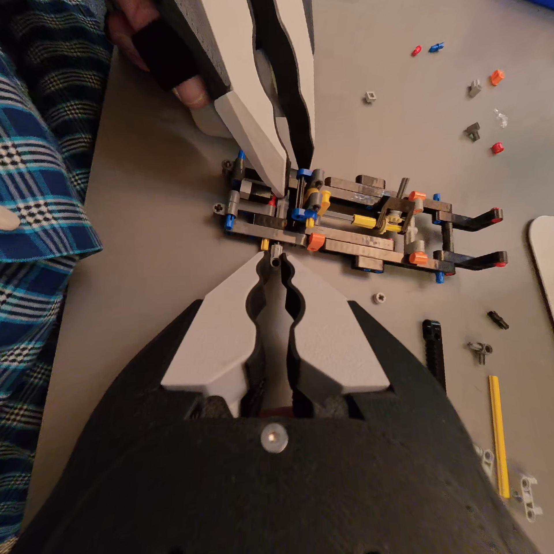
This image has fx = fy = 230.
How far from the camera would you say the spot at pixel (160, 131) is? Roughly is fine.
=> 0.16m.
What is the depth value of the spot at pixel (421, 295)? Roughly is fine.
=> 0.17m.
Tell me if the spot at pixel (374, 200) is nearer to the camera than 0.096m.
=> No.
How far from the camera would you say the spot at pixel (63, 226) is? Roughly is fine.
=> 0.08m.
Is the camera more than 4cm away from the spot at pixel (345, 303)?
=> Yes.
